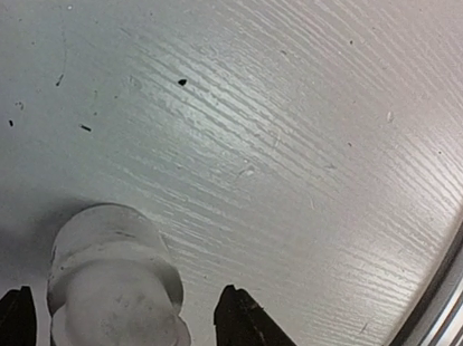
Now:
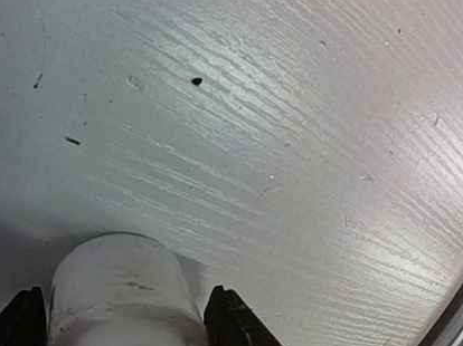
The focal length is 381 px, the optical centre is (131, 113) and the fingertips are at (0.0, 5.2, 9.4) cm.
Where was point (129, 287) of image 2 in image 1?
[117, 235]
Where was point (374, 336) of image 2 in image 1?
[351, 319]
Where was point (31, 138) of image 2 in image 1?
[53, 126]
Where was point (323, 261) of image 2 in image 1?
[297, 241]
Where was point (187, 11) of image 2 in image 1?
[174, 28]
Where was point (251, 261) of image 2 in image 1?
[231, 236]
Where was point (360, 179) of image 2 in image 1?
[322, 166]
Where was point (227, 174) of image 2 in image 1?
[208, 158]
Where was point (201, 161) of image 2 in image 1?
[186, 146]
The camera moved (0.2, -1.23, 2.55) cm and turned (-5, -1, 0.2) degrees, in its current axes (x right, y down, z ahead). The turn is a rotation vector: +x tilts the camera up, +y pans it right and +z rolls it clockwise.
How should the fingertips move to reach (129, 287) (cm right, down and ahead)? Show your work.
Same point in image 1: (117, 235)
Lens distortion: large, but it has little effect on this depth
Without the rotation = (117, 235) rotated by (5, 1, -0.2) degrees = (124, 199)
Disparity in y = 199 - 287 = -88 px
Pixels from centre = 199 - 113 = 86 px
Depth = (focal length * move down - pixels from centre * move ahead) / disparity = (381 * (-1.23) - 86 * 2.55) / (-88) = (-468.63 - 219.3) / (-88) = -687.93 / (-88) = 7.8 cm
Right of the camera ≈ 0.0 cm
Down from the camera ≈ 3.8 cm
Offset = (right, down, depth) - fingertips = (0.0, 3.8, 7.8) - (0.0, 5.2, 9.4) = (0.0, -1.4, -1.6) cm
If I closed now, would that point be between the fingertips? no
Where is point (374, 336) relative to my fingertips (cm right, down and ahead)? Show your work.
Same point in image 1: (351, 319)
Lens distortion: too large to triangulate
Depth by eye ≈ 12.4 cm
Right of the camera ≈ 10.7 cm
Down from the camera ≈ 9.8 cm
Offset = (right, down, depth) - fingertips = (10.7, 9.8, 12.4) - (0.0, 5.2, 9.4) = (10.7, 4.6, 3.0) cm
If I closed now, would that point be between the fingertips? no
